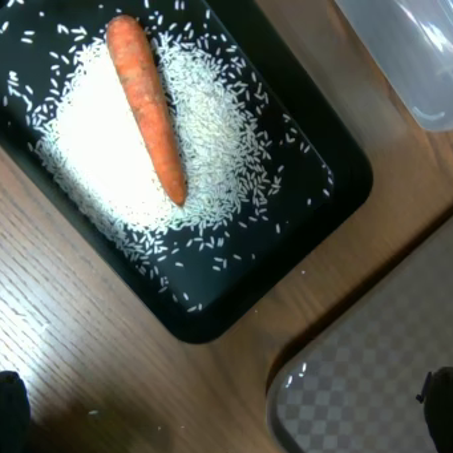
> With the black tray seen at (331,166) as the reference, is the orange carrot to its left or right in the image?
left
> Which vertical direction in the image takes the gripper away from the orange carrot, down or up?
down
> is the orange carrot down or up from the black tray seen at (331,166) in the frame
up
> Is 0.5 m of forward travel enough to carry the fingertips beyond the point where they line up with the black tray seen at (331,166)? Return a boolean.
true
